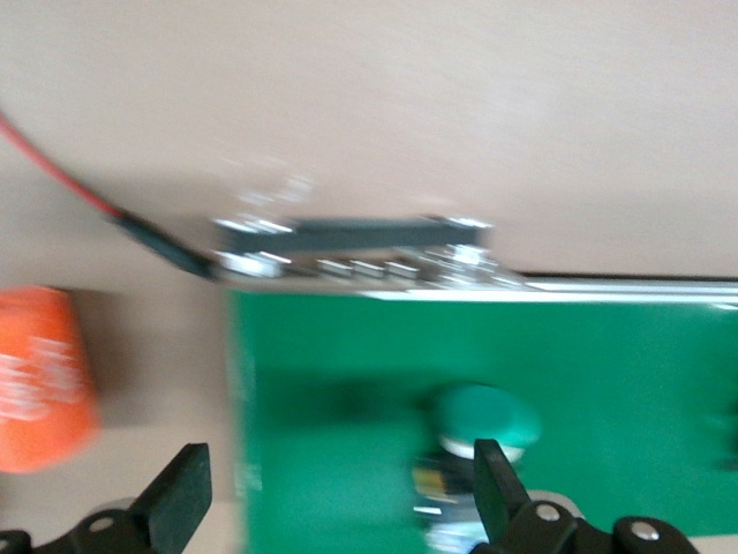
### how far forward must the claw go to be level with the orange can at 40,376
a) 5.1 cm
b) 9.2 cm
a

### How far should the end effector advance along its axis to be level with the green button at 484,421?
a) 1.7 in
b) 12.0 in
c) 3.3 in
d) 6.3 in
a

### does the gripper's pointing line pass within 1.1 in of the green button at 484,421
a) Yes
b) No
b

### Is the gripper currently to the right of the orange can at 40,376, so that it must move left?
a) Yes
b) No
a

